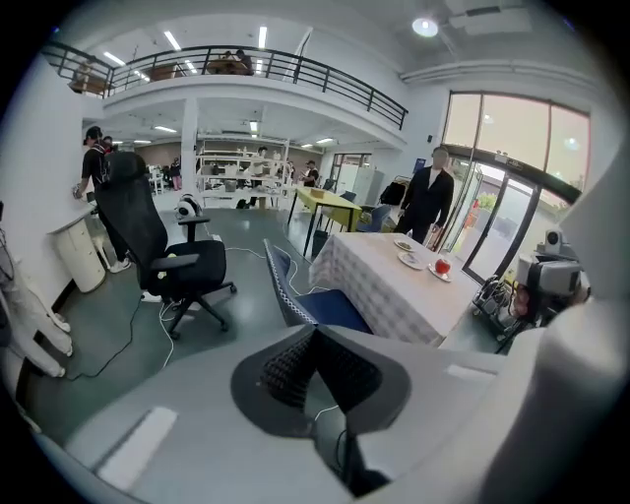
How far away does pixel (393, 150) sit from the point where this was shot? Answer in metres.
Looking through the camera, pixel (393, 150) is about 3.854 metres away.
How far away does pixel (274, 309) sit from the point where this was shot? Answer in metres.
Looking through the camera, pixel (274, 309) is about 1.170 metres away.
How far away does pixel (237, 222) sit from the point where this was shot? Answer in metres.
Looking through the camera, pixel (237, 222) is about 2.545 metres away.
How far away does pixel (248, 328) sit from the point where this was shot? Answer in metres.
Looking through the camera, pixel (248, 328) is about 0.976 metres away.
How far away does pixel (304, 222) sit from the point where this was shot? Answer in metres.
Looking through the camera, pixel (304, 222) is about 3.116 metres away.
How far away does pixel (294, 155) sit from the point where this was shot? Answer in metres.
Looking through the camera, pixel (294, 155) is about 5.928 metres away.
